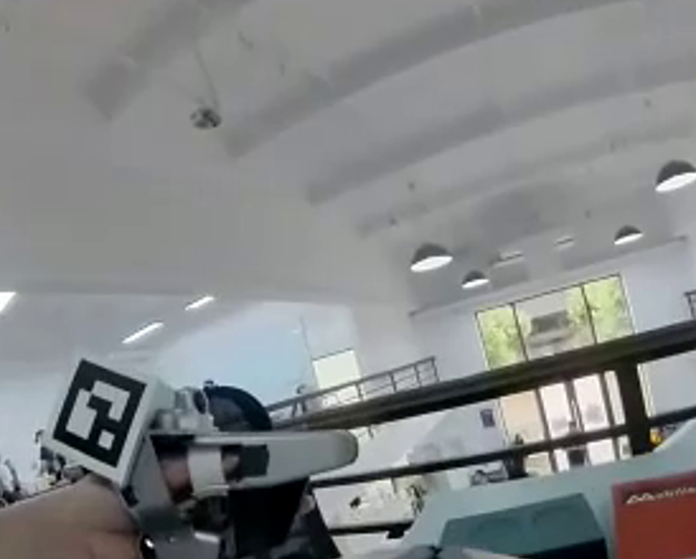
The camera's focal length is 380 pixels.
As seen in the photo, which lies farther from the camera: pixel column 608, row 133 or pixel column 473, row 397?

pixel column 608, row 133

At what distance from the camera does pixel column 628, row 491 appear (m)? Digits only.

0.46

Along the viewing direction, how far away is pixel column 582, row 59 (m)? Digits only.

3.43

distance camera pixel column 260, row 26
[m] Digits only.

2.82

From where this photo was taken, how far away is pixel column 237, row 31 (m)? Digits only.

2.81

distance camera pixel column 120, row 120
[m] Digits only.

3.20

